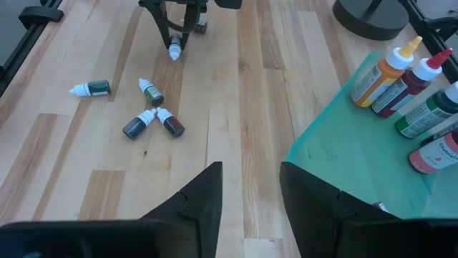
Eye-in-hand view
I'd like to know the vertical offset, gripper frame, from my fingers' line to the small red bottle at [418, 75]. Give it in centimeters.
1.7 cm up

How much do the fingers need to go left or right to get in line with the small red bottle at [418, 75] in centimeters?
23.3 cm right

How far past the fingertips, in the pointing direction, is the small red bottle at [418, 75] in centimeters?
roughly 20.7 cm

